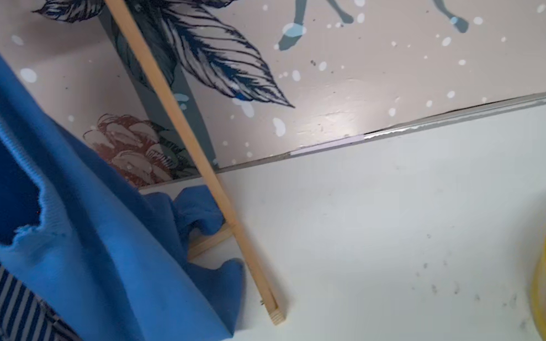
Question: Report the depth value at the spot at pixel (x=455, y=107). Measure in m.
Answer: 0.554m

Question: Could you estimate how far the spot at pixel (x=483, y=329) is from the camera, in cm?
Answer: 31.6cm

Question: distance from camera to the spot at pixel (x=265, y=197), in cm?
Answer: 50.2cm

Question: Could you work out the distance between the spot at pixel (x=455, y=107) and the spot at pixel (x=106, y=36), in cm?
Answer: 50.4cm

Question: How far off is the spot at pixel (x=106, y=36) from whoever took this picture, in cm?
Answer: 51.6cm

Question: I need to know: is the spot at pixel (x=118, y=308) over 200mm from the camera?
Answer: yes

